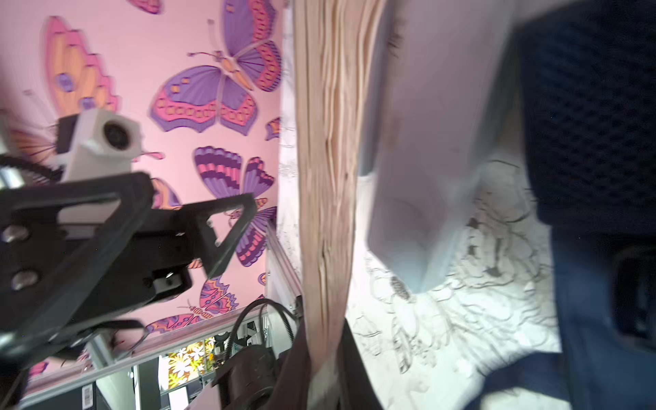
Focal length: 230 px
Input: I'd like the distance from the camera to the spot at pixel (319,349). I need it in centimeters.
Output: ~6.9 cm
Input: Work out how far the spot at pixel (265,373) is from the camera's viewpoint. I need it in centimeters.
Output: ~31.9 cm
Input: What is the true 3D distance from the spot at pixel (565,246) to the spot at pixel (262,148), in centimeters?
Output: ~48.8 cm
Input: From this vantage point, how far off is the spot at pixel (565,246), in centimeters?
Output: ~8.7 cm
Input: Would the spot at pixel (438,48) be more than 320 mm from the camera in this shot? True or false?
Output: false
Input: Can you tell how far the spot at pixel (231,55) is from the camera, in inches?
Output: ~15.8 in
